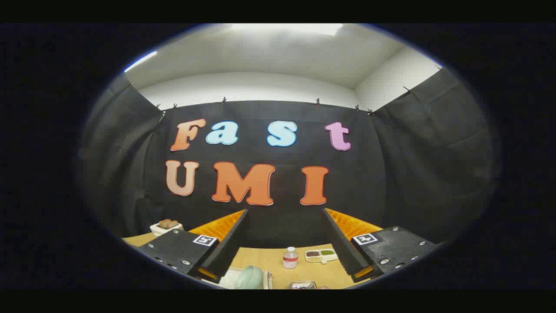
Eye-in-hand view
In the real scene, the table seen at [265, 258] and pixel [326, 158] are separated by 71.2 cm, point to point.
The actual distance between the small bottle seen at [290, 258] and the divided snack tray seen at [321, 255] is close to 23.2 cm.
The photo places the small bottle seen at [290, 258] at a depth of 47.0 cm.
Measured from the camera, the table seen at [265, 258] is 56.9 cm away.
